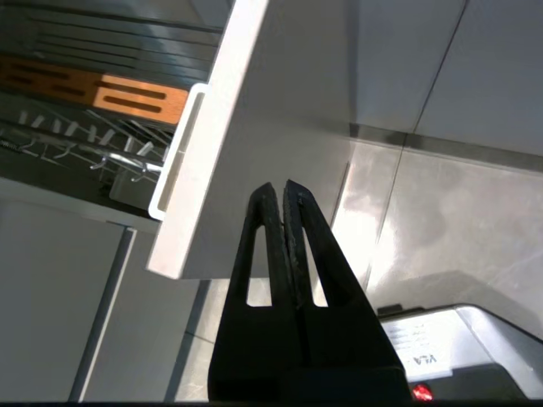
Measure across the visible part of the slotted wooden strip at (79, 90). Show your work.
Actual size ≈ 4.8 cm
Edge pixels: (77, 103), (84, 70)
Size in the image = √((84 - 77)² + (103 - 70)²) = 34 px
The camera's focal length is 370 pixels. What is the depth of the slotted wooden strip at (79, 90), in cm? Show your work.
Depth = focal length · actual size / size in the image = 370 · 4.8 / 34 = 52.2 cm
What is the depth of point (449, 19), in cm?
46.5
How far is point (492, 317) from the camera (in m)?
0.586
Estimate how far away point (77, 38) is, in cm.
60.3
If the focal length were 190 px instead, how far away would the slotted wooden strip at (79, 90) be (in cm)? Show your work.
Depth = focal length · actual size / size in the image = 190 · 4.8 / 34 = 26.8 cm
